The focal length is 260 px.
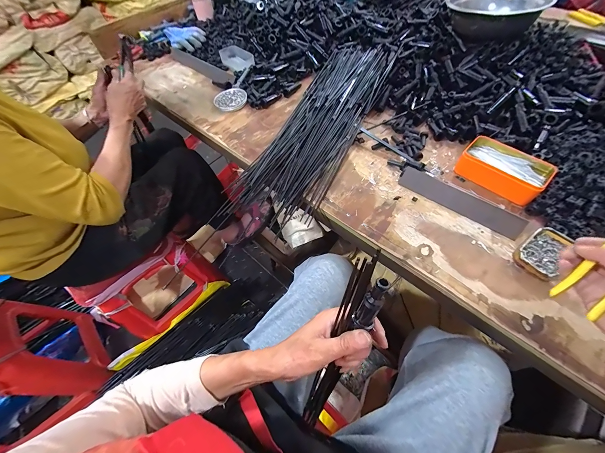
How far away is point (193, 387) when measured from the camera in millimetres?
334

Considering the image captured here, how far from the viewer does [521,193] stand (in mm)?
469

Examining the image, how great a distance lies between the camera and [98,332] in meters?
1.098

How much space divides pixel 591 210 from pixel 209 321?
3.583 feet

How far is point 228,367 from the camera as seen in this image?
0.318m

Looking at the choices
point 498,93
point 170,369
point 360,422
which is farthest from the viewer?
point 498,93

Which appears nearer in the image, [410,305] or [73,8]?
[410,305]

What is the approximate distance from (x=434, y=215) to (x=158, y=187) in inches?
26.54

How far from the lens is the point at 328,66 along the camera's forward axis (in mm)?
710

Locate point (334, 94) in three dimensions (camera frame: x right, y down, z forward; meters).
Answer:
(0.076, -0.315, 0.630)

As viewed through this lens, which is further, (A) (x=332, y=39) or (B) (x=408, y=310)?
(B) (x=408, y=310)

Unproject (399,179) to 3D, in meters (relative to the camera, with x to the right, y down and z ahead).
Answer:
(0.196, -0.095, 0.531)

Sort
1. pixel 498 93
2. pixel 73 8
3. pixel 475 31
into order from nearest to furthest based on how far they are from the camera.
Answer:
1. pixel 498 93
2. pixel 475 31
3. pixel 73 8

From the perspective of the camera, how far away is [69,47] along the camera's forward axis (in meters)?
1.566

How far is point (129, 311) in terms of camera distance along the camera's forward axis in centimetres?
87.1

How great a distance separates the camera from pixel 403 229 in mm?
475

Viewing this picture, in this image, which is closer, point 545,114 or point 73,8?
point 545,114

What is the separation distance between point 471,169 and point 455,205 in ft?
0.279

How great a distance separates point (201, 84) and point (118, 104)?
258mm

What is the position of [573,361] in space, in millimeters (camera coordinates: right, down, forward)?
(352, 175, 342)

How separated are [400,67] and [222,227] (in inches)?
28.90

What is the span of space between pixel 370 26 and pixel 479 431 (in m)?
0.936

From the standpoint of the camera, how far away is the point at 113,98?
57.9cm
